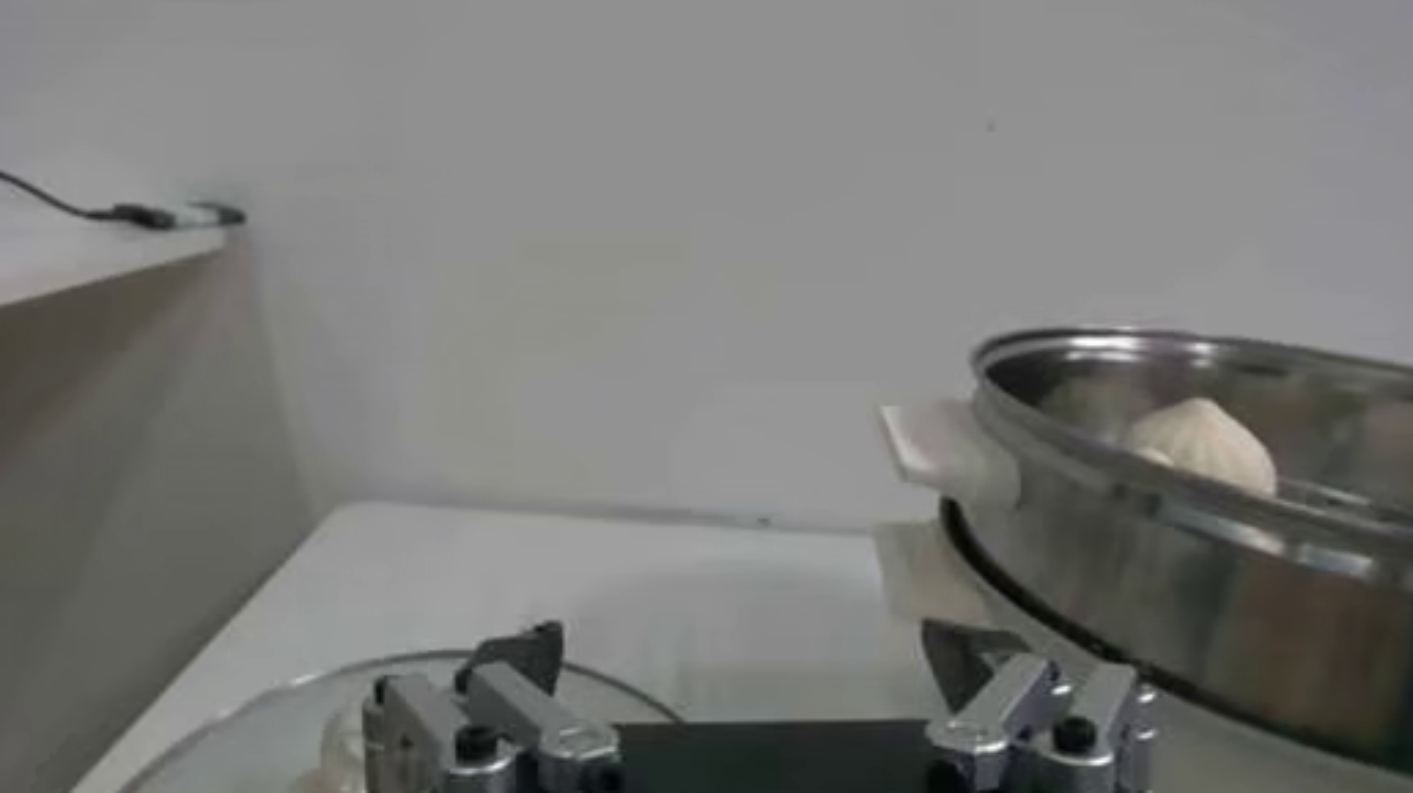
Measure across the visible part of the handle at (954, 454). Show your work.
True size ≈ 4.4 cm
Opposite edges: (893, 454), (1008, 454)
Size in pixels = 1008 − 893 = 115 px
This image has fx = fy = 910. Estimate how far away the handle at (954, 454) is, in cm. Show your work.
Depth = focal length × true size ÷ size in pixels = 910 × 4.4 ÷ 115 = 34.8 cm
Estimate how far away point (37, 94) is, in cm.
67.8
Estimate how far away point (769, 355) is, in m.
0.717
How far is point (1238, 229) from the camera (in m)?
0.674
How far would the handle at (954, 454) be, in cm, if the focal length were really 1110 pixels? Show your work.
Depth = focal length × true size ÷ size in pixels = 1110 × 4.4 ÷ 115 = 42.5 cm
